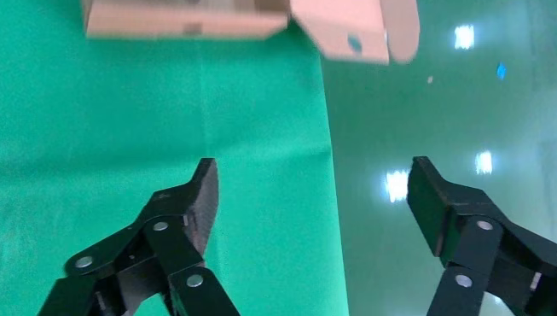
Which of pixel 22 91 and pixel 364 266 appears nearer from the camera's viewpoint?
pixel 22 91

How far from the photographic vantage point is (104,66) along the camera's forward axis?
31.4cm

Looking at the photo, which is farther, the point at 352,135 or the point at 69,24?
the point at 352,135

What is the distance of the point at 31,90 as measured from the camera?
288mm

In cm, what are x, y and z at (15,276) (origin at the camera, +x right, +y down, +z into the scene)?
(-19.3, 8.7, 27.8)

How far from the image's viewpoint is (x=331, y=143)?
16.78 inches

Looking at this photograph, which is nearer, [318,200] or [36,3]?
[36,3]

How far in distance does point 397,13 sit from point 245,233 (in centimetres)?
33.7

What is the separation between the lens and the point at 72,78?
30.2cm

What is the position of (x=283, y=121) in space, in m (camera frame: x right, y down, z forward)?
(0.006, -0.039, 0.397)

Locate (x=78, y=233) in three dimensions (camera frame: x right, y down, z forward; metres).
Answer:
(-0.159, 0.060, 0.299)

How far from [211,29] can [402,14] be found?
26.6 centimetres

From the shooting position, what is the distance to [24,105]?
0.936 feet

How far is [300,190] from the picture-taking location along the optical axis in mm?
403

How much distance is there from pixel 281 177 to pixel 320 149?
2.36 inches

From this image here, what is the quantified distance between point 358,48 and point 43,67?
31.2 cm

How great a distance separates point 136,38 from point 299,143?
0.619ft

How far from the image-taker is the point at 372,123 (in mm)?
456

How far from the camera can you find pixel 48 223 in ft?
0.950

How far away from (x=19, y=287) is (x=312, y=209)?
26.6 cm

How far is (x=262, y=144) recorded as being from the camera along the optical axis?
0.384 metres
